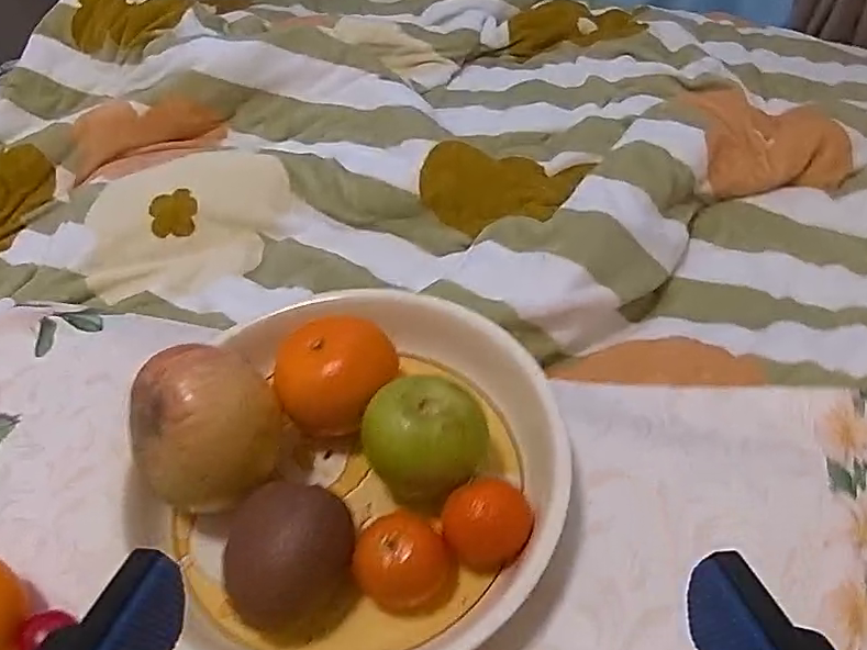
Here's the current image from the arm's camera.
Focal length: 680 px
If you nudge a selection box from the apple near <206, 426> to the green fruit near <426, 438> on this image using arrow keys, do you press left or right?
Right.
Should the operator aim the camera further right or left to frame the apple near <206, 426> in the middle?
Left.
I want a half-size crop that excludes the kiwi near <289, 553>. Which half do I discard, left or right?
Left.
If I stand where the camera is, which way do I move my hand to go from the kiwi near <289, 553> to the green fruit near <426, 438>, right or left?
Right.
